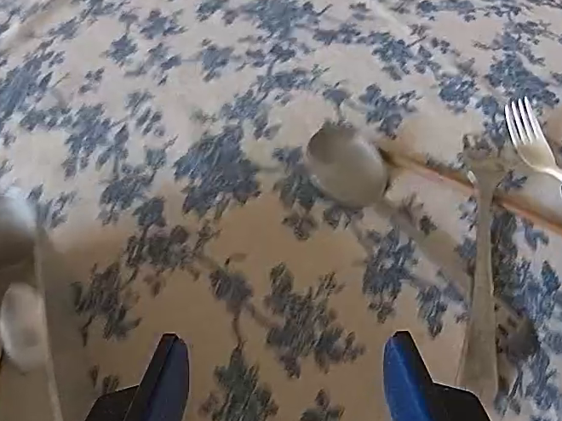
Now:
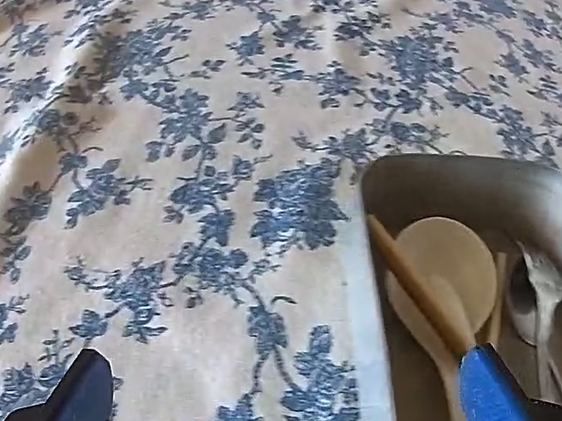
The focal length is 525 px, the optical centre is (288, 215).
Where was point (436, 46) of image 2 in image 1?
[42, 65]
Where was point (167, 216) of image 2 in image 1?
out of view
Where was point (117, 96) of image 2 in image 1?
out of view
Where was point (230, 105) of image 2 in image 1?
out of view
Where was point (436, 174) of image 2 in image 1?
out of view
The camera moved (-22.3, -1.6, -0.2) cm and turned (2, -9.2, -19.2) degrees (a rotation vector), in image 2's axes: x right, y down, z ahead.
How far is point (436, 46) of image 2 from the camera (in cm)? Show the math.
Match in image 1: (42, 65)
Lens distortion: too large to triangulate
Depth by eye ≈ 43.2 cm
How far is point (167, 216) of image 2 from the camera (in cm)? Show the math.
Match in image 1: out of view, so can't triangulate
Depth by eye ≈ 27.9 cm
